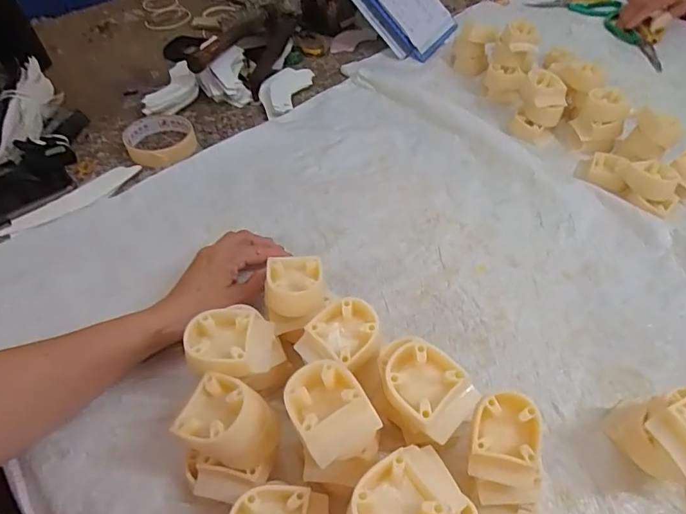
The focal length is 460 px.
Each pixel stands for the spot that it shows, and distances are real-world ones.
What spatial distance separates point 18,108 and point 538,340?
64.7cm

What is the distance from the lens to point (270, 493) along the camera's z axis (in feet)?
0.99

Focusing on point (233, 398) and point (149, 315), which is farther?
point (149, 315)

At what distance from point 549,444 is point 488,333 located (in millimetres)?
107

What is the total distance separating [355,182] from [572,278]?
0.901 feet

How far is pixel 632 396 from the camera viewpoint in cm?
38.2

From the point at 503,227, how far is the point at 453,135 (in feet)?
0.53

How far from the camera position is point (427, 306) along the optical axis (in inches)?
17.67

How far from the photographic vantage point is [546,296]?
0.45m

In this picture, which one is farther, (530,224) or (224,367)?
(530,224)

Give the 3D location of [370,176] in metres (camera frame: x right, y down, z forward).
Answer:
(0.036, -0.102, 0.582)

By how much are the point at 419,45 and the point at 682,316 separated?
0.58 metres

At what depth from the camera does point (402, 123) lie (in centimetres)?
64.4

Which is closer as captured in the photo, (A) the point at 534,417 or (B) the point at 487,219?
(A) the point at 534,417

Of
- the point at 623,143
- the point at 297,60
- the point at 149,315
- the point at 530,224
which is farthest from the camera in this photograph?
the point at 297,60

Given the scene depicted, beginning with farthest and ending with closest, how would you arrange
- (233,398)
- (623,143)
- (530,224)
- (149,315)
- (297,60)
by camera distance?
(297,60) > (623,143) > (530,224) > (149,315) > (233,398)

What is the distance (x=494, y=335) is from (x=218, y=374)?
248mm

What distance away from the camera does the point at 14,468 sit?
37.4cm

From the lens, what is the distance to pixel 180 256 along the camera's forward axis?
19.69 inches

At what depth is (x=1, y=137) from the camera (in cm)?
58.1

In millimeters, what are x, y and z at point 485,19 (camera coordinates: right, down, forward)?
(275, -456, 864)

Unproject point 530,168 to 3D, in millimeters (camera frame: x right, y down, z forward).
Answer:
(238, -113, 567)

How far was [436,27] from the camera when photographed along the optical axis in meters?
0.82
